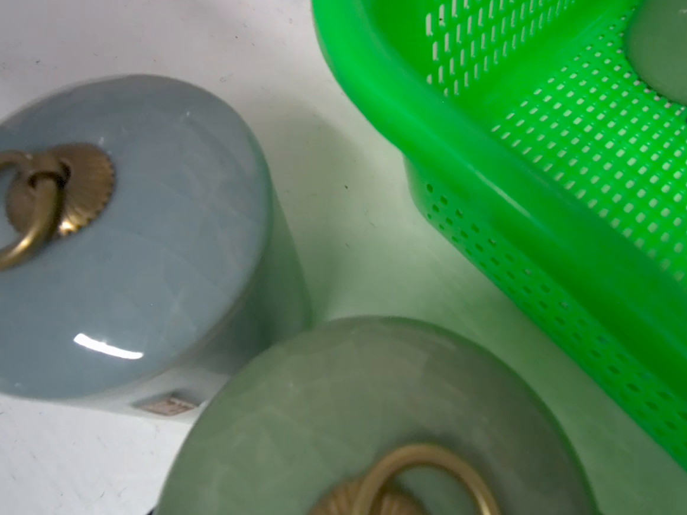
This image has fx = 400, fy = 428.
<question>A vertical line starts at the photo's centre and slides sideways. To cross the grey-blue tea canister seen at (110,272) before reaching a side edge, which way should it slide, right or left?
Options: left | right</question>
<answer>left</answer>
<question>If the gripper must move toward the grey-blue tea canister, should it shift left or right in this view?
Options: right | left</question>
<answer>left</answer>
